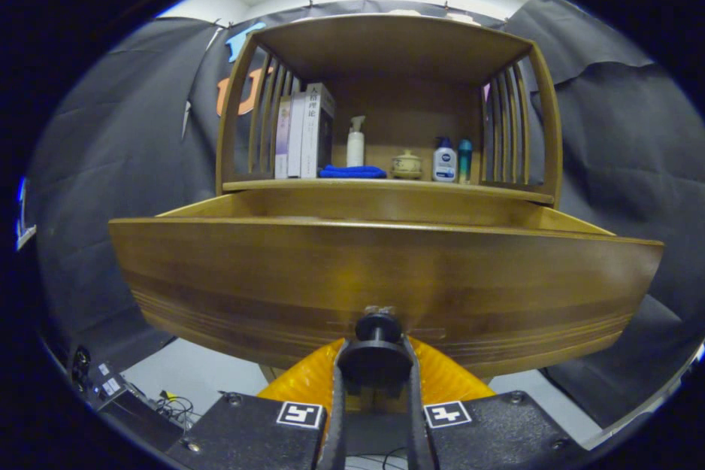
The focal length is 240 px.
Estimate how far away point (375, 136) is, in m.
0.61
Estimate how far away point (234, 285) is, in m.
0.14
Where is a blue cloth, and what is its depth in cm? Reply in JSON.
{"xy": [364, 171], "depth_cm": 52.4}
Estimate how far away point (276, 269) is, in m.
0.14
